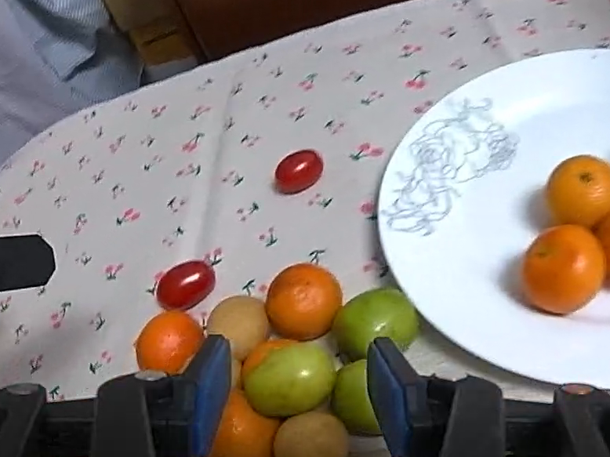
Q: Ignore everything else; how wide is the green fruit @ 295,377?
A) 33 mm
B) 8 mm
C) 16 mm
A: A) 33 mm
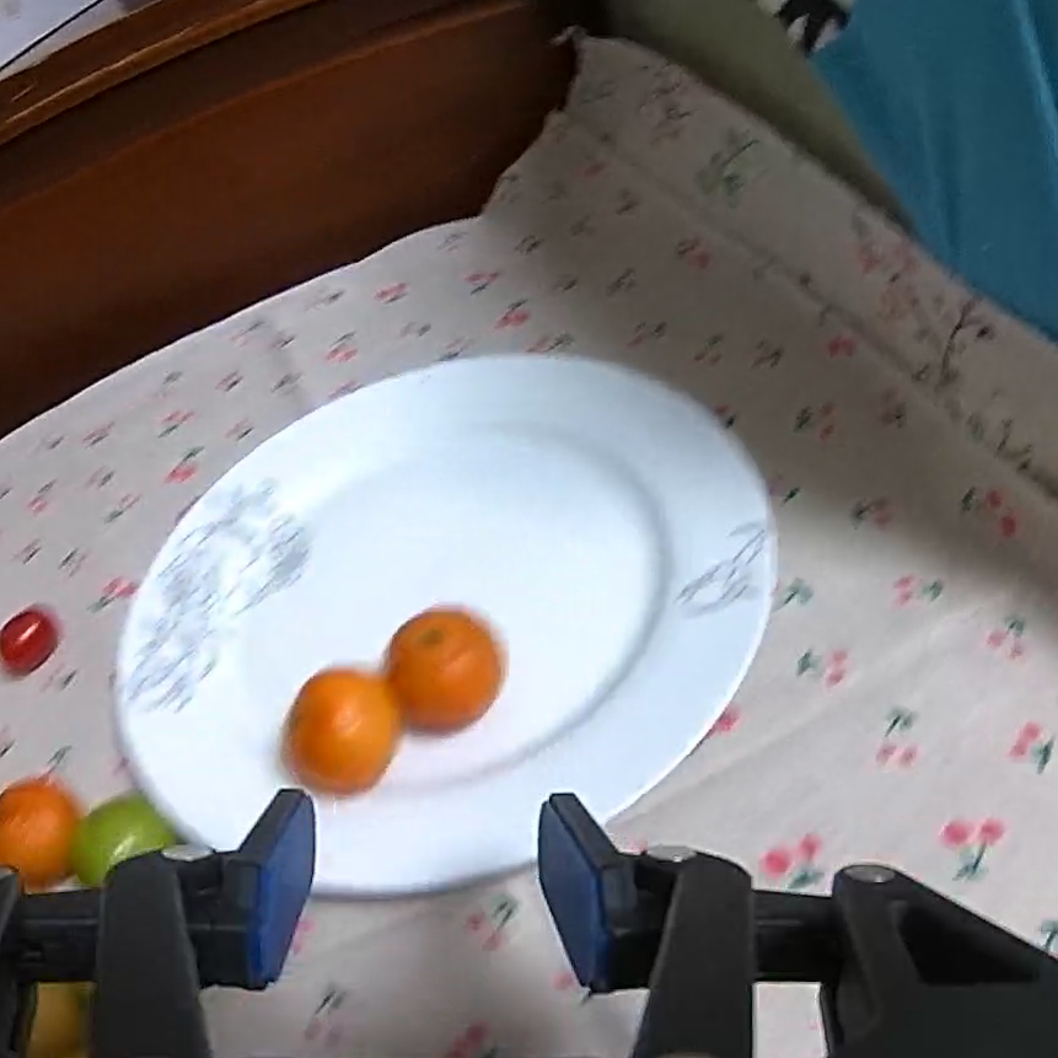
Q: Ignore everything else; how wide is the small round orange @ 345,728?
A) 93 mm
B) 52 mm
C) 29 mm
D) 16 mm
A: C) 29 mm
